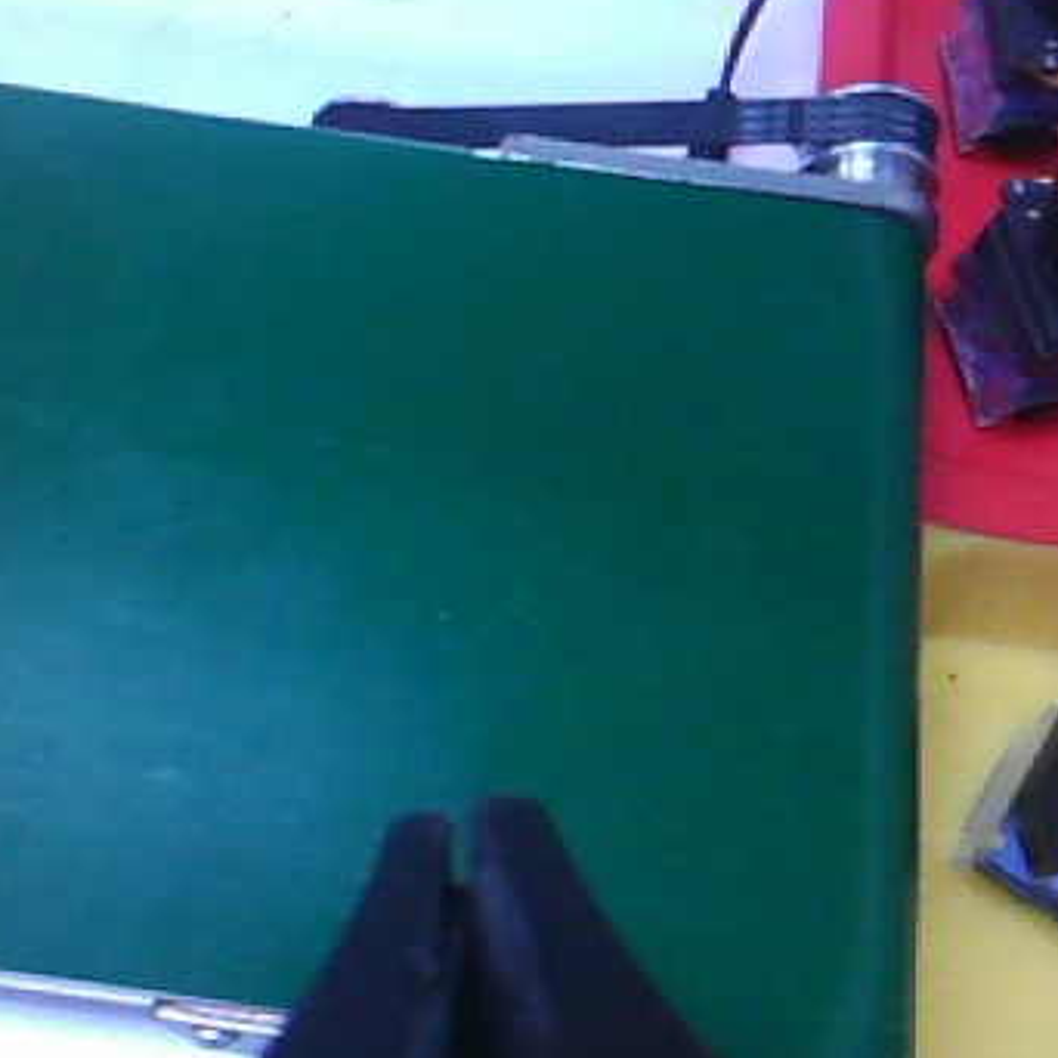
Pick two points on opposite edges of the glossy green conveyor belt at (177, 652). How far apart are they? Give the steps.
Actual size ~ 14.5 cm
Edges: (131, 983), (252, 125)
Size in pixels = sqrt((252 - 131)**2 + (983 - 125)**2) = 866 px
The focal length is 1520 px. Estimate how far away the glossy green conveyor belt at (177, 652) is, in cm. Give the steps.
Distance = focal length * actual size / size in pixels = 1520 * 14.5 / 866 = 25.5 cm
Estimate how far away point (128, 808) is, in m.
0.227
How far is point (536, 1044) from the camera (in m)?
0.080
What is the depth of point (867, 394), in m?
0.259
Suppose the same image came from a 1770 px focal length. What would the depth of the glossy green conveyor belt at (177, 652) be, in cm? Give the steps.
Distance = focal length * actual size / size in pixels = 1770 * 14.5 / 866 = 29.6 cm
